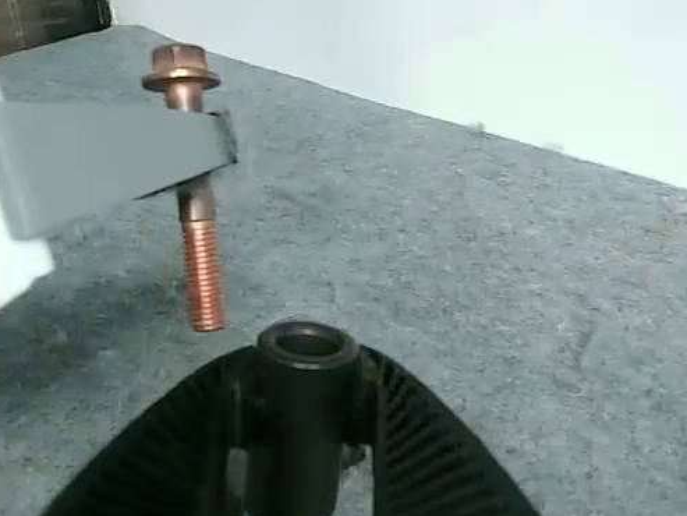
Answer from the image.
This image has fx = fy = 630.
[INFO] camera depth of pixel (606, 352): 11.7 in
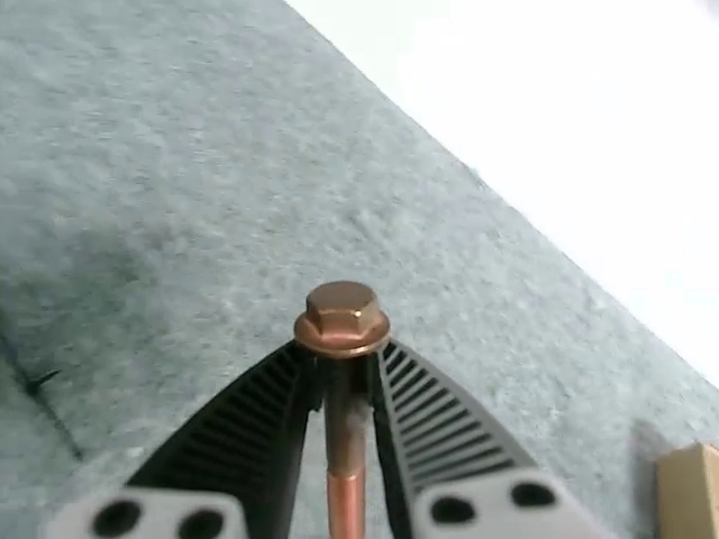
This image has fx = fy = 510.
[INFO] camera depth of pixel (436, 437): 3.5 in
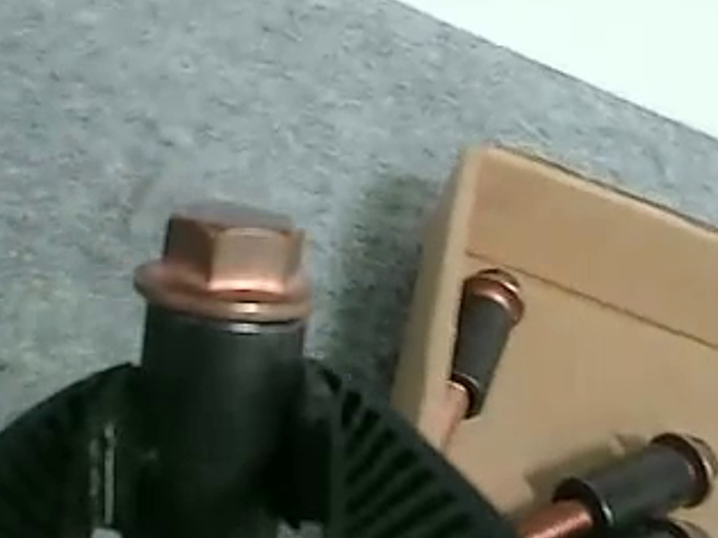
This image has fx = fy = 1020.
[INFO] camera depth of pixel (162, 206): 11.9 in
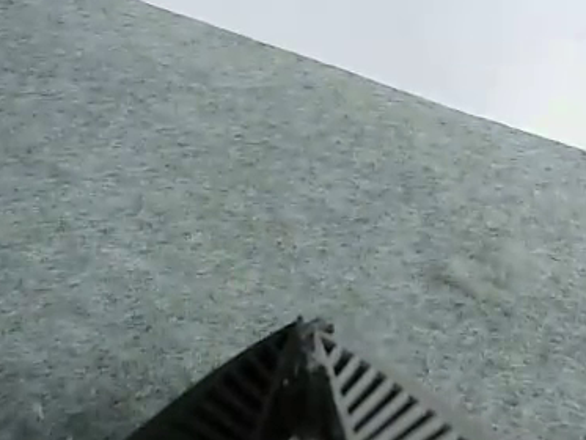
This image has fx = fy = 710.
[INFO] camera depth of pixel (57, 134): 14.8 in
